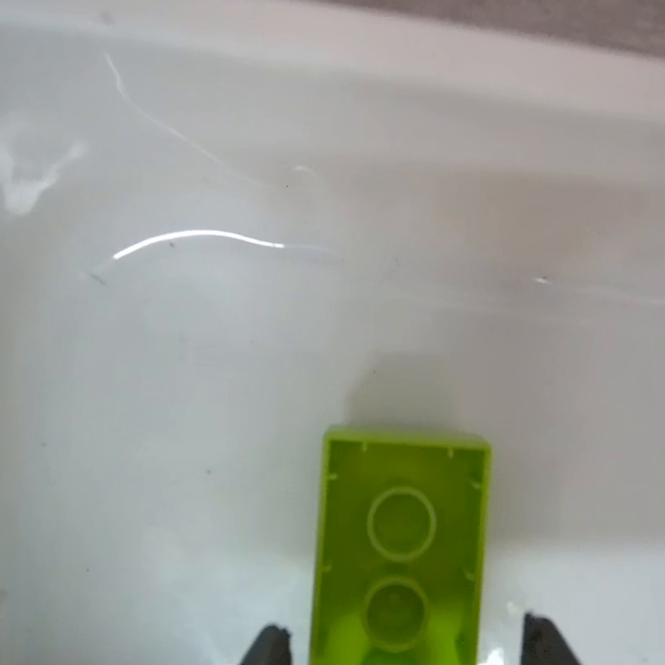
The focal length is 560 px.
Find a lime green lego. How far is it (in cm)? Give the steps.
Pixel: (398, 531)
Opposite edges: (313, 610), (477, 622)
Size in pixels = √((477 − 313)² + (622 − 610)²) = 164 px
Physical size ≈ 3.0 cm
Depth = focal length × physical size / size in pixels = 560 × 3.0 / 164 = 10.2 cm
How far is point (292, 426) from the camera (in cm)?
11.7
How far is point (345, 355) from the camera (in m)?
0.116
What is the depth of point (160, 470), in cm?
11.5
